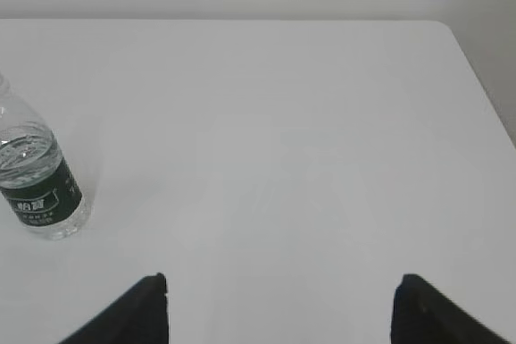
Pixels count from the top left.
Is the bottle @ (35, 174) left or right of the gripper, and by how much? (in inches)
7.7 to the left

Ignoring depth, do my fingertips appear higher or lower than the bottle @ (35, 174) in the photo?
lower

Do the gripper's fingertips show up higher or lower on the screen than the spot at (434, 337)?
higher

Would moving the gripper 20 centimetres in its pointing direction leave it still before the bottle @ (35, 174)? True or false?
true

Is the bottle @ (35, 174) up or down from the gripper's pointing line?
down

